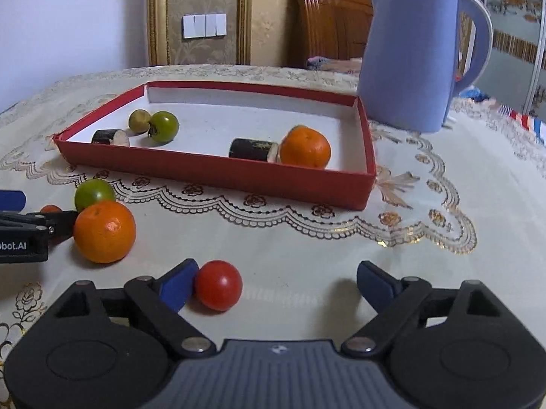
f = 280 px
If the image were spun half a turn in its own plane, would the green fruit at (90, 192) lie to the left or right of the small red tomato at (218, 282)? right
In a frame centered on the small red tomato at (218, 282) with image x pointing right, is the x coordinate of the green fruit at (90, 192) negative or positive? negative
